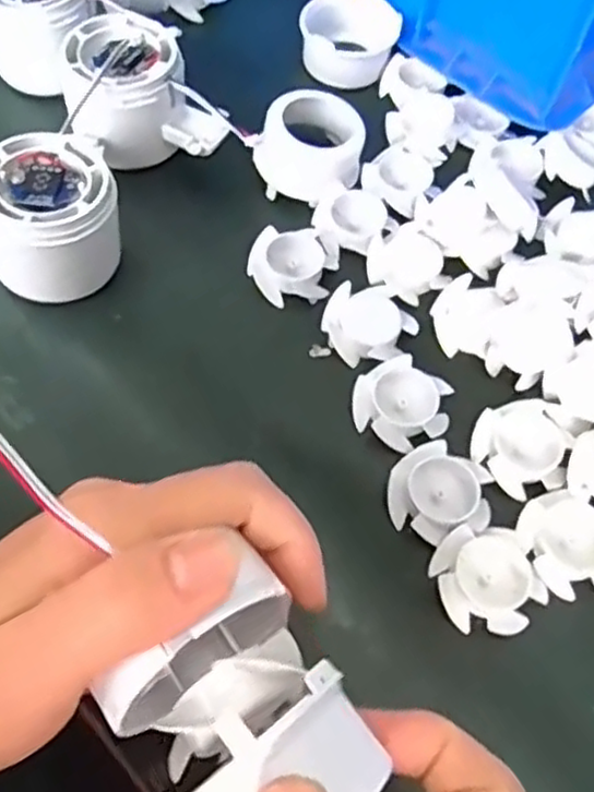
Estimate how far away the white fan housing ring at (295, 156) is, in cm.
36.7
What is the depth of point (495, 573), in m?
0.272
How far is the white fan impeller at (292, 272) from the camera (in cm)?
34.7
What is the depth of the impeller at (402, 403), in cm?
31.4
